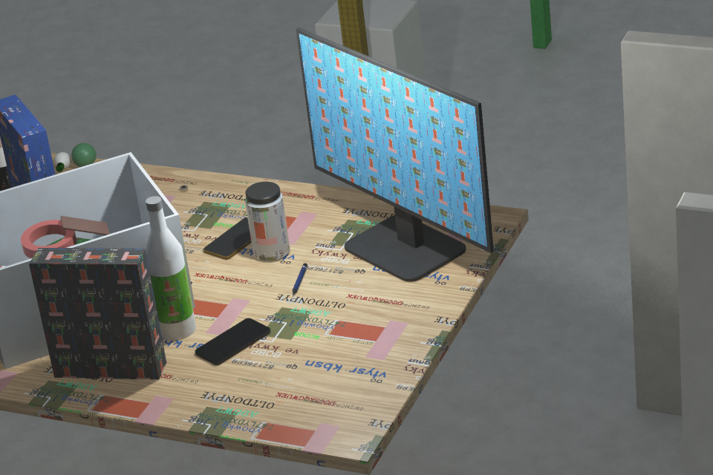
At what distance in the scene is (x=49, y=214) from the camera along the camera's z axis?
14.116 feet

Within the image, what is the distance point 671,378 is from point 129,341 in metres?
1.496

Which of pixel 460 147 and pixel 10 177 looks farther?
pixel 10 177

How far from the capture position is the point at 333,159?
14.292 feet

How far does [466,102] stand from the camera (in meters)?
3.918

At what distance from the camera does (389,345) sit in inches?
157.78

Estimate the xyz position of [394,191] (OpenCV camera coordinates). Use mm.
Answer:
(78, -93, 4231)

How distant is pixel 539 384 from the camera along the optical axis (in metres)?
5.094

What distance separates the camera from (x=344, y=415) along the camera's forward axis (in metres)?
3.830

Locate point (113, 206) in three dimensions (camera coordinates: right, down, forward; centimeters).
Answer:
(-51.0, -6.5, 435.6)

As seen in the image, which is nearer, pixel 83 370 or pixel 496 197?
pixel 83 370

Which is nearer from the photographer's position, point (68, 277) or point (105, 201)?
point (68, 277)

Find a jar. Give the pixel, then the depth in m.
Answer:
(267, 221), 4.258 m

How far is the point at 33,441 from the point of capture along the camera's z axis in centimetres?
511.6

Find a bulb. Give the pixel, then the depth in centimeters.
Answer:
(62, 161), 472.5 centimeters

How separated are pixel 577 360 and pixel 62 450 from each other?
4.225 feet

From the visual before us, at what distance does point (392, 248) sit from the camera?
14.074ft

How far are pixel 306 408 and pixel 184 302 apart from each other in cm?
37.4

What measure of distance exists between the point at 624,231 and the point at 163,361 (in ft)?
6.524
